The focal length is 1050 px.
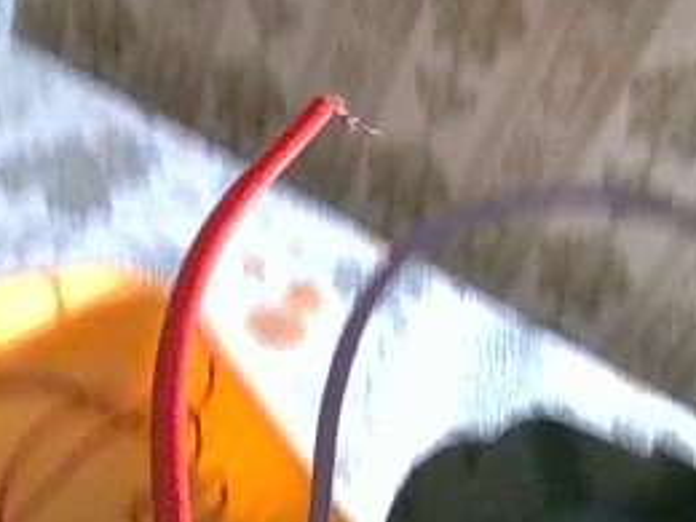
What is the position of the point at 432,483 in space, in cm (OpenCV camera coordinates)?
(2.4, 6.5, 31.0)

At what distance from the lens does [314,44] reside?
0.774m

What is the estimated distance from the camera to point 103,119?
77.2 centimetres

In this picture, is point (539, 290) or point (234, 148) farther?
point (234, 148)

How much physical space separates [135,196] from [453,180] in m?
0.232

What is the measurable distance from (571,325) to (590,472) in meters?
0.526

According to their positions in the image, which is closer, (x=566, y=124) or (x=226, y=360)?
(x=226, y=360)

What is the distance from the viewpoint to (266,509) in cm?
51.3

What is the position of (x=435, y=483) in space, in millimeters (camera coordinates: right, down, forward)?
(24, 64, 309)

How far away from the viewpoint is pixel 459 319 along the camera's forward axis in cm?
71.8

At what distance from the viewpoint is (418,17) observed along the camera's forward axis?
0.733 m

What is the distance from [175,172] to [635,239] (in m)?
0.318

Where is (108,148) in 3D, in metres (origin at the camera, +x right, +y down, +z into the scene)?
(-0.174, -0.082, 0.744)

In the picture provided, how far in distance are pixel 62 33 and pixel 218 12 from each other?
161mm

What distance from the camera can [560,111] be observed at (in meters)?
0.723

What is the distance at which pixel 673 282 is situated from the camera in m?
0.747

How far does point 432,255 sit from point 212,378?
0.318m

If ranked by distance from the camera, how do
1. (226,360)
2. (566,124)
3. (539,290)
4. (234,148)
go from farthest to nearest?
1. (234,148)
2. (539,290)
3. (566,124)
4. (226,360)

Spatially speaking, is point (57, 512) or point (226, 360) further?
point (226, 360)

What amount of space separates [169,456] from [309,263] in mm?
615

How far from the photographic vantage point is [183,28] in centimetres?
81.5

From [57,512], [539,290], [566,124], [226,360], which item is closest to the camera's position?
[57,512]

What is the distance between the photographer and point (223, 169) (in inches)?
30.23
